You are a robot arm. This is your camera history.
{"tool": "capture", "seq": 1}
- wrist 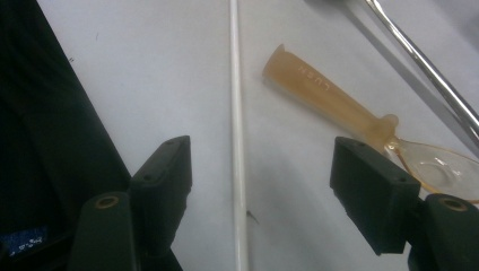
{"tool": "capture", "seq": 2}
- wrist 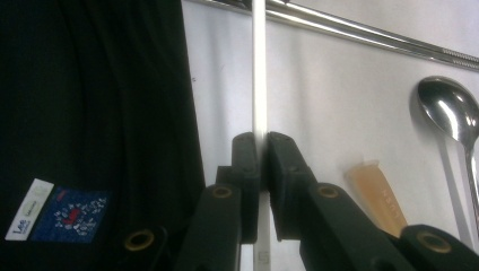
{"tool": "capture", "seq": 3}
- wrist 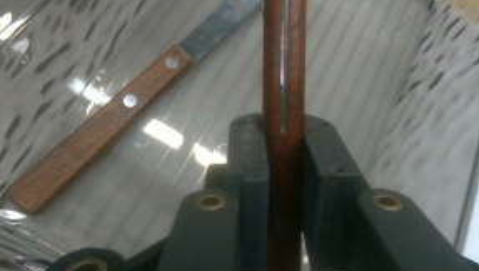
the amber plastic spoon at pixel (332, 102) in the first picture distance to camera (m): 0.133
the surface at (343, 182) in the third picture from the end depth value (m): 0.088
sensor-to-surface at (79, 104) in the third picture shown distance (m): 0.173
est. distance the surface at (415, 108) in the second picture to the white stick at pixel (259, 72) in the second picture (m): 0.148
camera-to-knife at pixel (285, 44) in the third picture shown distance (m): 0.092
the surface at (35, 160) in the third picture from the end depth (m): 0.188
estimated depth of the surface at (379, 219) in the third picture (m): 0.063
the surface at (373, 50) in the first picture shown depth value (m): 0.153
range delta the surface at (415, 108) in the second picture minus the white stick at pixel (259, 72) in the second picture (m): 0.089
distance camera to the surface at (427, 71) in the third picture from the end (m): 0.149
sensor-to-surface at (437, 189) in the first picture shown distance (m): 0.135
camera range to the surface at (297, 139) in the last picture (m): 0.090
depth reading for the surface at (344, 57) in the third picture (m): 0.220
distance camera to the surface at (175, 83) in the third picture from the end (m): 0.153
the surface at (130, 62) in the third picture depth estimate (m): 0.184
